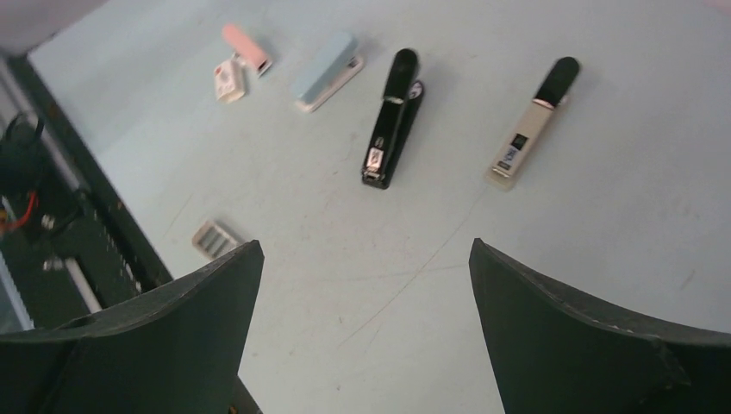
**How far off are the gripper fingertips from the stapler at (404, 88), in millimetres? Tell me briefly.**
288 millimetres, roughly.

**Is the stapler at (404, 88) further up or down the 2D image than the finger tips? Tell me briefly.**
In the 2D image, the stapler at (404, 88) appears further up.

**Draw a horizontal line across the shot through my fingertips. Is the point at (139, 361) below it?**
Yes.

